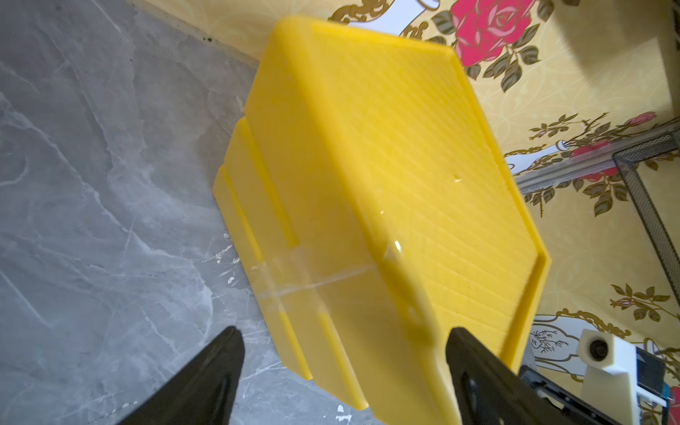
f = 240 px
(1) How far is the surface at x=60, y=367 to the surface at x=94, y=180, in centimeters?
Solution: 14.6
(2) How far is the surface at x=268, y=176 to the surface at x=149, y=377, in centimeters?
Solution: 20.6
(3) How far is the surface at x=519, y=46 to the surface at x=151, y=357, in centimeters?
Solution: 59.8
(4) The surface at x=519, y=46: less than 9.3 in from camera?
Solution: no
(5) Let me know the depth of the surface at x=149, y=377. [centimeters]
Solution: 20.8
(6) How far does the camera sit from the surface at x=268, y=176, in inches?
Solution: 6.2
